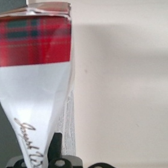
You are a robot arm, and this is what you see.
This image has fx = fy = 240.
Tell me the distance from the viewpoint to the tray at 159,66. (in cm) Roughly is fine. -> 30 cm.
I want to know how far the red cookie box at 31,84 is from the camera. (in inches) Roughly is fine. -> 4 in.
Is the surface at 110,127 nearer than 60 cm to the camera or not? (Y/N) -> Y.
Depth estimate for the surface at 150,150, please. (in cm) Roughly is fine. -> 33 cm.
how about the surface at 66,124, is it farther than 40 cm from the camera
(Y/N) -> N.
